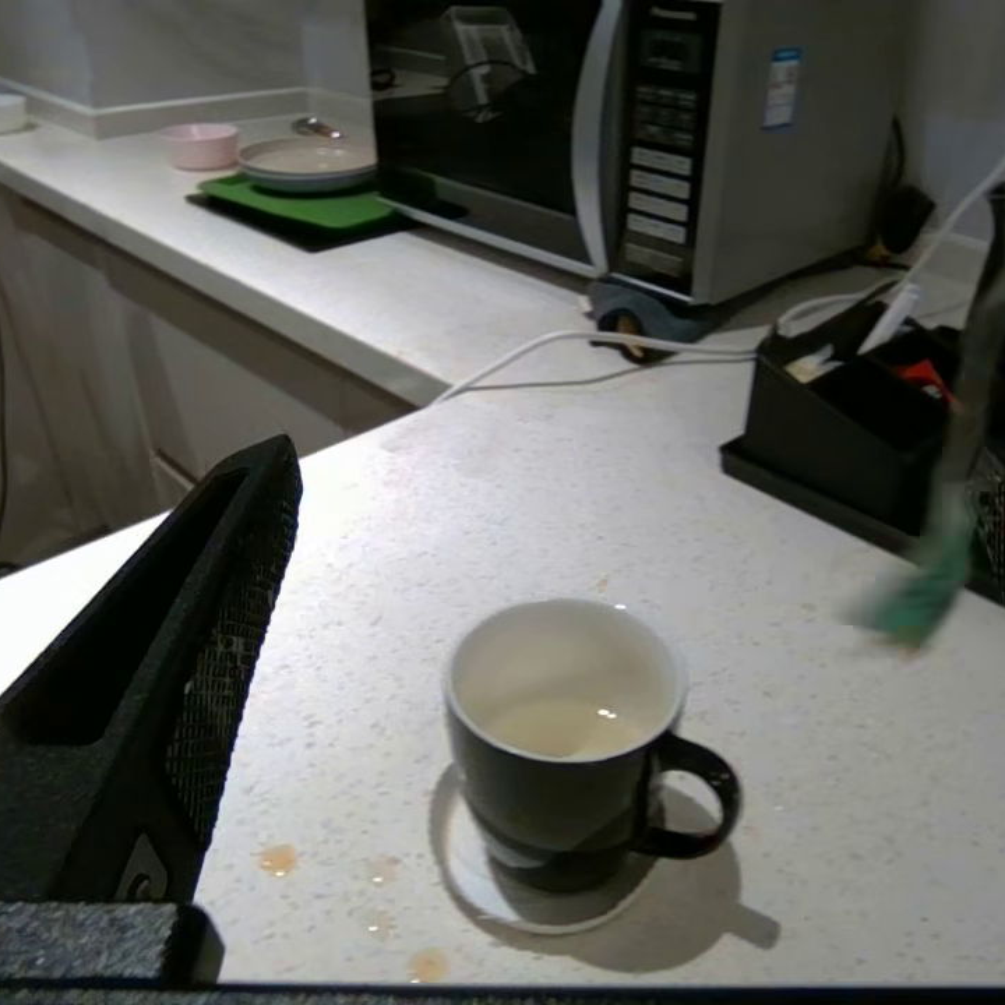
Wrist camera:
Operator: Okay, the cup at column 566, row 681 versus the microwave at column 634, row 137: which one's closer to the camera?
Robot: the cup
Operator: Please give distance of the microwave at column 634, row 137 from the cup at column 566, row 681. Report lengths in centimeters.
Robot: 53.7cm
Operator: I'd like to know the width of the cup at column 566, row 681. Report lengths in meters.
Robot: 0.085m
